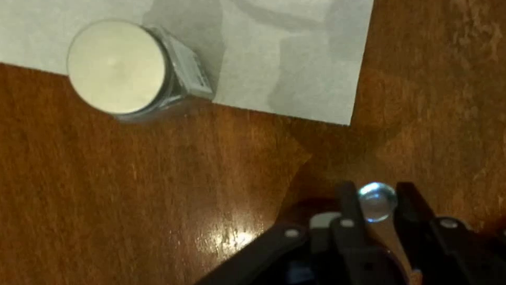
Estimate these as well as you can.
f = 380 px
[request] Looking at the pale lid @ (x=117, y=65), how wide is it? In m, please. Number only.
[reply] 0.04
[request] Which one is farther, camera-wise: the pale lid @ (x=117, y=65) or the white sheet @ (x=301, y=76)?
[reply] white sheet
